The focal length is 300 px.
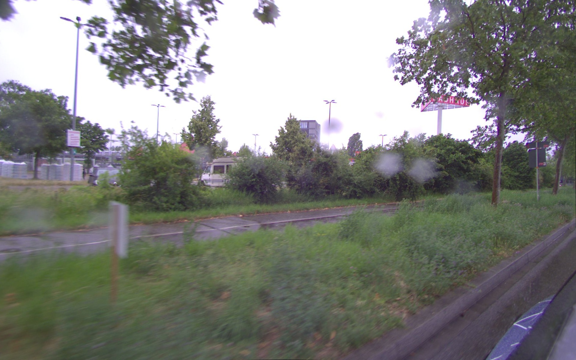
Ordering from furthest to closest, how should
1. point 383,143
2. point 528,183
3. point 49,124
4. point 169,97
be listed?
point 528,183 > point 49,124 > point 383,143 > point 169,97

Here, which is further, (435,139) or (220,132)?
(435,139)

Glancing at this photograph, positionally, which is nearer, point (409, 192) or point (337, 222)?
point (337, 222)

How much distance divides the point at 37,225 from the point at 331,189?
12853 mm

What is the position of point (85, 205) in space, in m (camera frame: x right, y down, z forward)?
(-6.01, 0.84, 8.99)

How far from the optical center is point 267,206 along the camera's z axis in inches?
467

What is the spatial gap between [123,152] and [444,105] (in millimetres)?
79030

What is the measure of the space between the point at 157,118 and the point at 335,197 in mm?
45265

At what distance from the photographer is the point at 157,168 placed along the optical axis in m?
10.1

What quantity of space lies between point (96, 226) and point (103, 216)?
0.72m

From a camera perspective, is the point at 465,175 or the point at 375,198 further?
the point at 465,175

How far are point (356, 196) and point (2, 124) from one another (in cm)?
2757

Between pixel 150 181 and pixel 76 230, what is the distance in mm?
3036

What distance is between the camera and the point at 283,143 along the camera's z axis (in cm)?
2405

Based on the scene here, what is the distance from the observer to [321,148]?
52.6ft

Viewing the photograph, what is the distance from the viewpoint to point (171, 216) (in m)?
9.21

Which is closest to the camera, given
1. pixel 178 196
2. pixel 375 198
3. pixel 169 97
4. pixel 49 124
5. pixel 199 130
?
pixel 169 97

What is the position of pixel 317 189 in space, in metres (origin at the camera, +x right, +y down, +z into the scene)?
(1.65, 0.61, 14.83)

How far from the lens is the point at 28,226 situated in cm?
700

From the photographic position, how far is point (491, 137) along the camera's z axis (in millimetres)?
23849

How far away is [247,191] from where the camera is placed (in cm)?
1325

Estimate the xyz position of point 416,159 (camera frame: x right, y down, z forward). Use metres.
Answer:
(8.09, -0.99, 18.24)

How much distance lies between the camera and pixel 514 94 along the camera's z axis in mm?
13546
